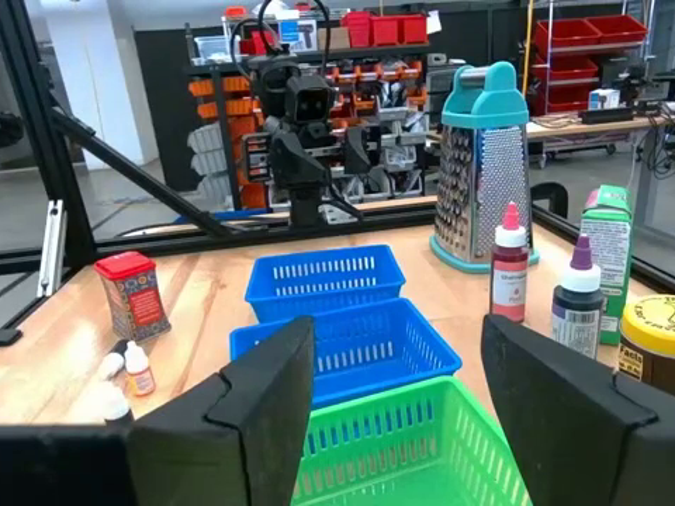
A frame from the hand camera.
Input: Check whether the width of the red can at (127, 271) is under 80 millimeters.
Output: yes
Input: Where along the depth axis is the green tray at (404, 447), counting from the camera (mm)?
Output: 286
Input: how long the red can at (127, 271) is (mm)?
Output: 93
